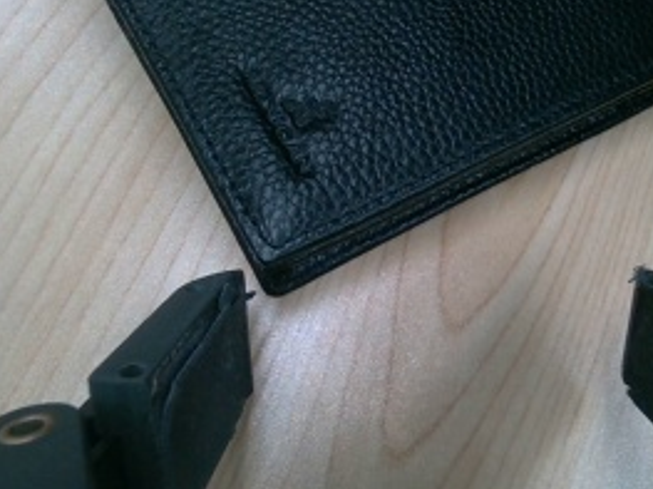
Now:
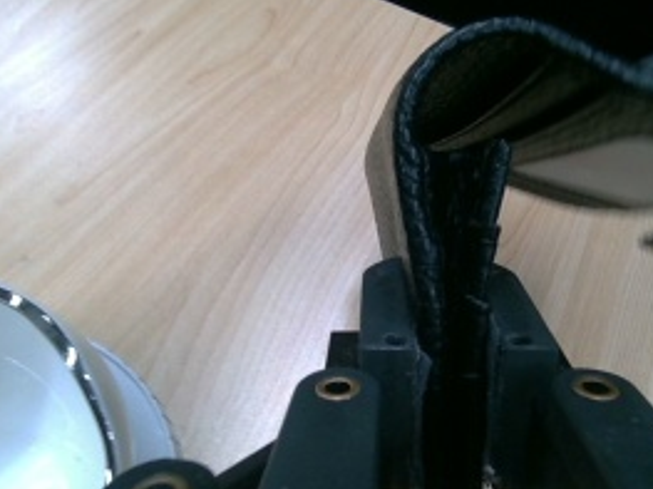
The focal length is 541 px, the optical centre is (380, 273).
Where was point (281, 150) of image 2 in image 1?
out of view
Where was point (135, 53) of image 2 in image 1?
out of view
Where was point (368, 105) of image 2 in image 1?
out of view
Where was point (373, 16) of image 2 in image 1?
out of view
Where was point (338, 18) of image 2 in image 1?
out of view
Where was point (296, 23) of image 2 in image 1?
out of view
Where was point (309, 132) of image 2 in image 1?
out of view
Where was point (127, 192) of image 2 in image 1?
out of view
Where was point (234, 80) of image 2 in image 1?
out of view
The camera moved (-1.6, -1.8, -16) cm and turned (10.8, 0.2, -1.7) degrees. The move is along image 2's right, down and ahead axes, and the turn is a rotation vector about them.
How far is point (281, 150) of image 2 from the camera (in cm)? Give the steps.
Match in image 1: out of view, so can't triangulate
Depth: about 32.9 cm
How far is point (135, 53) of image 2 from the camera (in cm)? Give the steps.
Match in image 1: out of view, so can't triangulate
Depth: about 35.4 cm
